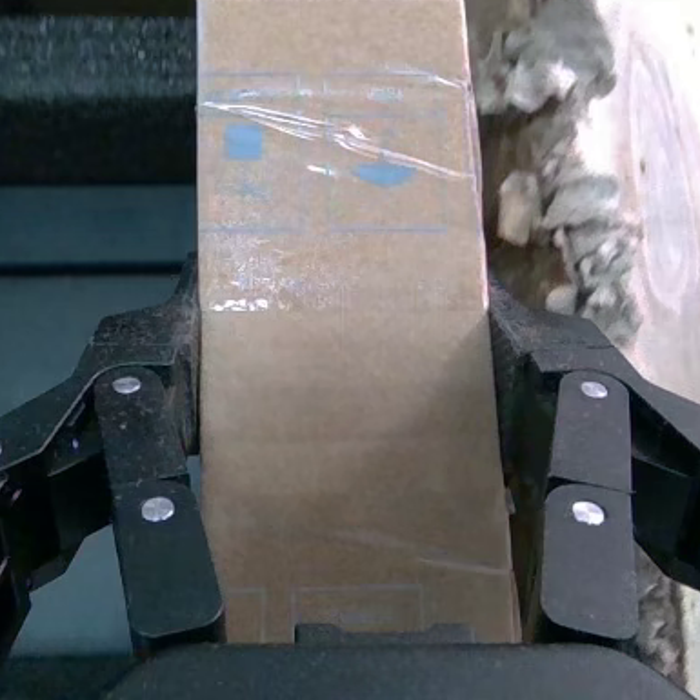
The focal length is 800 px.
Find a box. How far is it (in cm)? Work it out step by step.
Location: (353, 495)
Edges: (202, 304), (485, 281)
Size in the image = √((485 − 202)² + (304 − 281)²) = 284 px
Real size ≈ 5.2 cm
Depth = focal length × real size ÷ size in the image = 800 × 5.2 ÷ 284 = 14.6 cm
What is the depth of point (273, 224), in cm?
14.6
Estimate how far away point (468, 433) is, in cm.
14.1
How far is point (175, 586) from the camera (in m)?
0.082
